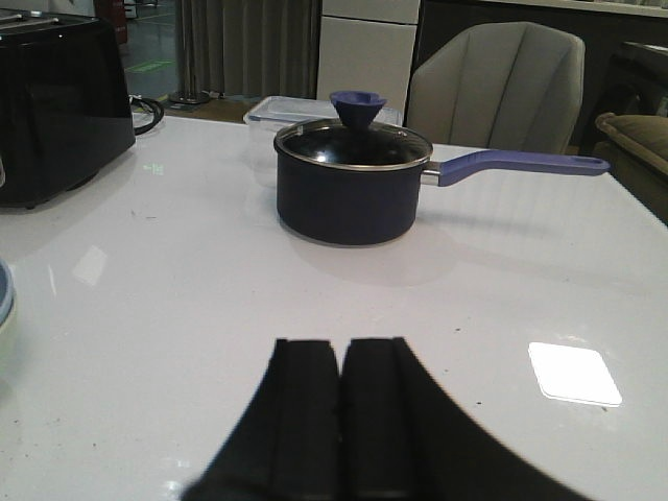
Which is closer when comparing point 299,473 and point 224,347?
point 299,473

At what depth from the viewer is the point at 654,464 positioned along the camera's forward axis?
317 millimetres

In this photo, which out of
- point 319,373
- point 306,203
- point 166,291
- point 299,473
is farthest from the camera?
point 306,203

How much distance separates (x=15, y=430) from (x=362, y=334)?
0.780 feet

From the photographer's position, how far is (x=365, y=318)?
1.398 ft

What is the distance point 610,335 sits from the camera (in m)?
0.43

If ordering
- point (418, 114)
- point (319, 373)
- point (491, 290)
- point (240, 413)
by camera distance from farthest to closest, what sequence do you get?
1. point (418, 114)
2. point (491, 290)
3. point (240, 413)
4. point (319, 373)

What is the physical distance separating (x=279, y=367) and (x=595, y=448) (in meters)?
0.30

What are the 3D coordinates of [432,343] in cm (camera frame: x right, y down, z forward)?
(8.0, 8.3, 40.4)

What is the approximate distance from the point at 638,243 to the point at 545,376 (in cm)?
30.1

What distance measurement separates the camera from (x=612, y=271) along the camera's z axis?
1.741 ft

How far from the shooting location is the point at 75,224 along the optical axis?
0.53 m

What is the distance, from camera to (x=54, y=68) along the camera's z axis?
21.12 inches

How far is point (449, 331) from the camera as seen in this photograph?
1.380 ft

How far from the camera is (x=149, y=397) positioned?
33.4 centimetres

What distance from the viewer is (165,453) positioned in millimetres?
299

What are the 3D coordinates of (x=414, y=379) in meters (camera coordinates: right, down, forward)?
(0.016, 0.027, 0.098)

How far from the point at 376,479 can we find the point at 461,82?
157.5cm

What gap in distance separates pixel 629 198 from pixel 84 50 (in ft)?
2.36

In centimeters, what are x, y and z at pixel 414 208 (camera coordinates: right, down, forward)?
(9.4, -3.4, 57.0)

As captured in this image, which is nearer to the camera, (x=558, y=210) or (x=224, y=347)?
(x=224, y=347)

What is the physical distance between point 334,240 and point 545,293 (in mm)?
208

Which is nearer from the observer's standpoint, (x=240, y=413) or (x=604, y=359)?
(x=240, y=413)
